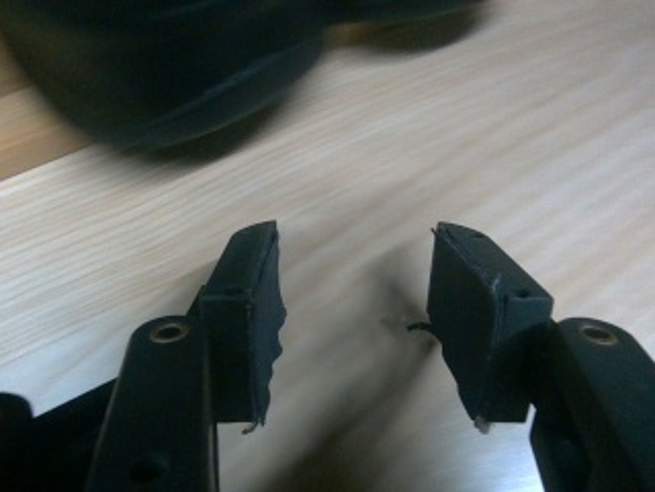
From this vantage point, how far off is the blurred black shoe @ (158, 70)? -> Its depth is about 94 mm.
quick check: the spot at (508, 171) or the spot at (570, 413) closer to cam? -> I'd say the spot at (570, 413).
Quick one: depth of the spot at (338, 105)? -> Roughly 147 mm from the viewpoint.
